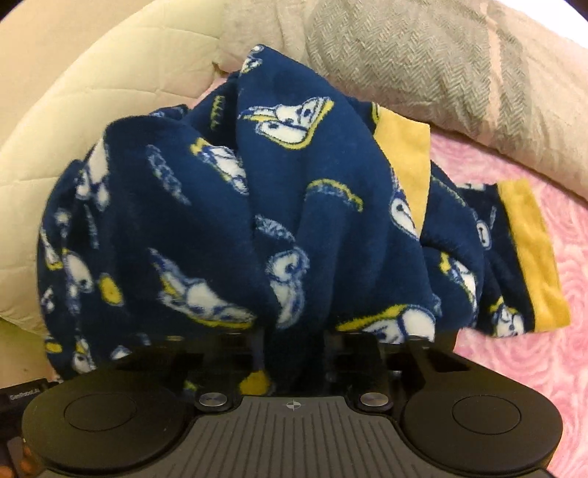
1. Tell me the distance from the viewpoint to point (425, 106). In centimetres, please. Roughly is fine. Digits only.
31
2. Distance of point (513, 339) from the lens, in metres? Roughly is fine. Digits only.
0.22
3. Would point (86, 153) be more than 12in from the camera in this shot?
Yep
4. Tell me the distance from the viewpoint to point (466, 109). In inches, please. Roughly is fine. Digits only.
11
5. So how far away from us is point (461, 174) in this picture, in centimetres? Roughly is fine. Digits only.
32
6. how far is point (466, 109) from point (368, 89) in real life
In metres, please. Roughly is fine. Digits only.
0.15
